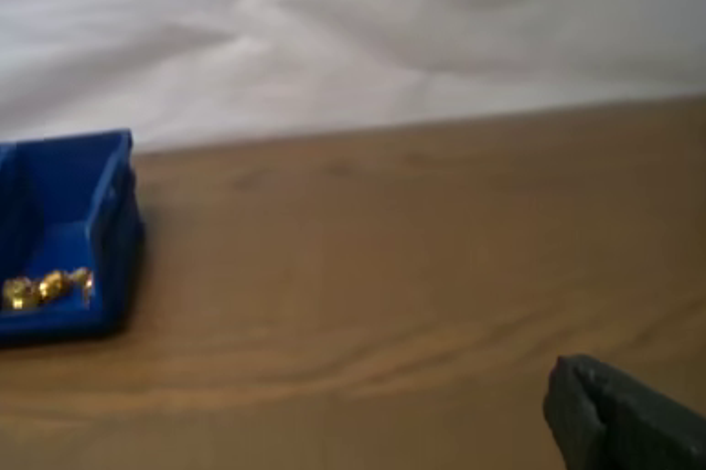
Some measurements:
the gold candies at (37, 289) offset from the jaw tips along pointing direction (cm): 23.5
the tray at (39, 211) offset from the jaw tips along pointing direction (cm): 34.9
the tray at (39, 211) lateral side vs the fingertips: left
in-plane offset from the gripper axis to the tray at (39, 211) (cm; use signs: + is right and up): -20.5, -19.4
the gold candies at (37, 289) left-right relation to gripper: left
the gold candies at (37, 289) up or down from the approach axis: down
